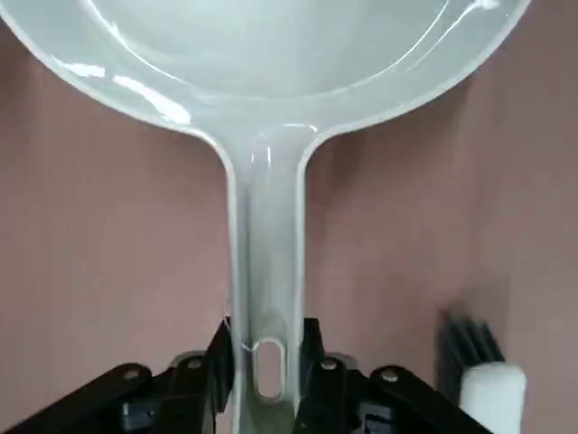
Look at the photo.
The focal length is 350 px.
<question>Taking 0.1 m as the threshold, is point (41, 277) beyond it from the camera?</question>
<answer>Yes</answer>
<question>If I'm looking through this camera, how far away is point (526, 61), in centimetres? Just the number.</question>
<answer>21.7</answer>
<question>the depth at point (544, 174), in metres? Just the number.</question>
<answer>0.235</answer>
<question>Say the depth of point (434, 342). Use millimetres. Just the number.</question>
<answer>270</answer>
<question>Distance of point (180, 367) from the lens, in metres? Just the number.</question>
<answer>0.107</answer>
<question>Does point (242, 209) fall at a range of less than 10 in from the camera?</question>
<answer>Yes</answer>
